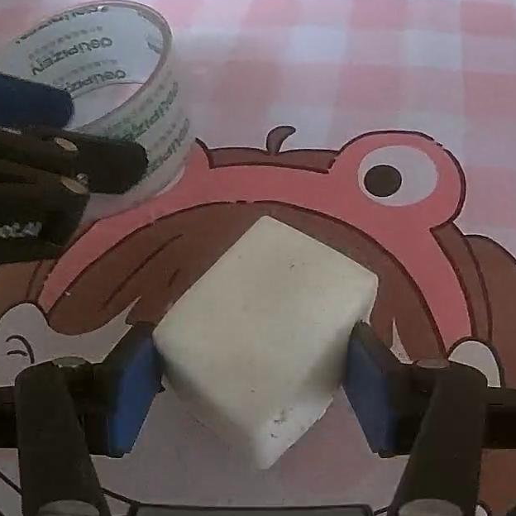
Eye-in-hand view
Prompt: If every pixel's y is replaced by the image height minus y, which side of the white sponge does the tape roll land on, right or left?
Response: left

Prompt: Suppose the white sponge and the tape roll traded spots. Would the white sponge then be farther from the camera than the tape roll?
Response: yes

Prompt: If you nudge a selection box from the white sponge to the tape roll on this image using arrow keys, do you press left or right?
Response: left

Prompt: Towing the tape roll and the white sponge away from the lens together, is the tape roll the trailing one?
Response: no

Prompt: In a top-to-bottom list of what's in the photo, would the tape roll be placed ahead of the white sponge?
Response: yes

